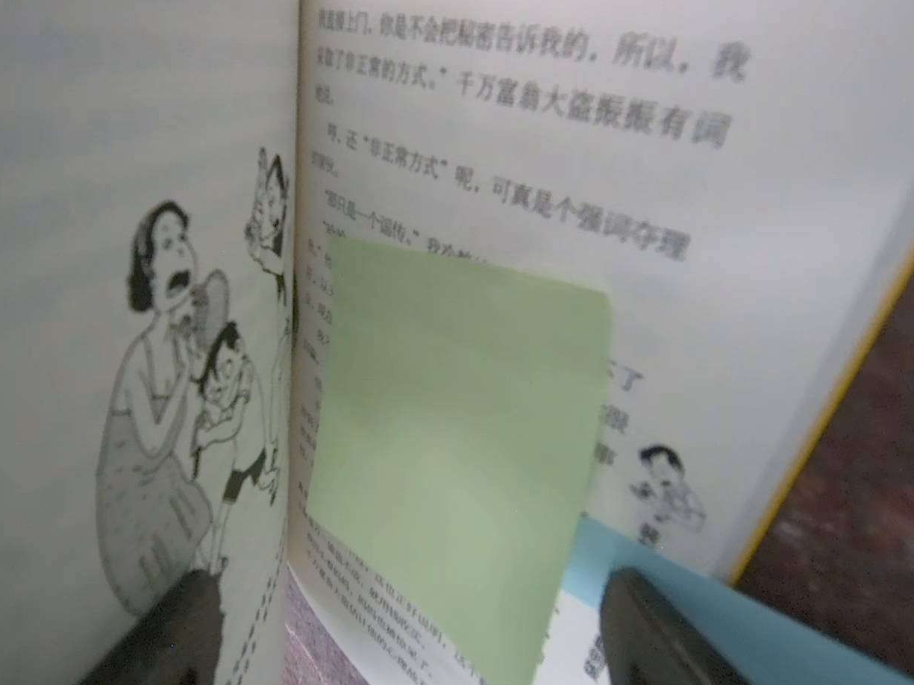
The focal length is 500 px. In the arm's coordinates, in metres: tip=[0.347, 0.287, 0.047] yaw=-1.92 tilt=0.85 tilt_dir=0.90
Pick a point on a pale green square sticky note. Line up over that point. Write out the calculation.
Pale green square sticky note: at (461, 441)
Where the gripper would land: (492, 538)
Offset right in the picture ~ -0.009 m
Offset up in the picture ~ 0.019 m
Picture right, in the arm's axes = (cos(yaw), sin(yaw)) = (cos(-1.92), sin(-1.92)) = (-0.342, -0.940)
Picture up, in the arm's axes = (-sin(yaw), cos(yaw)) = (0.940, -0.342)
Move = offset right * picture right + offset up * picture up = -0.009 * (-0.342, -0.940) + 0.019 * (0.940, -0.342) = (0.021, 0.002) m
New position = tip + move = (0.347, 0.287) + (0.021, 0.002) = (0.368, 0.289) m
Length of the move = sqrt(0.021**2 + 0.002**2) = 0.021 m
Lined up already (within 0.02 m)? 0.021 >= 0.02, so no
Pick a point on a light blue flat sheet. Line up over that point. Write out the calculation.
Light blue flat sheet: at (792, 644)
Where the gripper would land: (492, 538)
Offset right in the picture ~ 0.051 m
Offset up in the picture ~ 0.006 m (measured parallel to the ground, though from here the point appears below the landing spot)
Picture right, in the arm's axes = (cos(yaw), sin(yaw)) = (cos(-1.92), sin(-1.92)) = (-0.342, -0.940)
Picture up, in the arm's axes = (-sin(yaw), cos(yaw)) = (0.940, -0.342)
Move = offset right * picture right + offset up * picture up = 0.051 * (-0.342, -0.940) + 0.006 * (0.940, -0.342) = (-0.012, -0.050) m
New position = tip + move = (0.347, 0.287) + (-0.012, -0.050) = (0.335, 0.237) m
Length of the move = sqrt((-0.012)**2 + (-0.050)**2) = 0.051 m
Lined up already (within 0.02 m)? 0.051 >= 0.02, so no
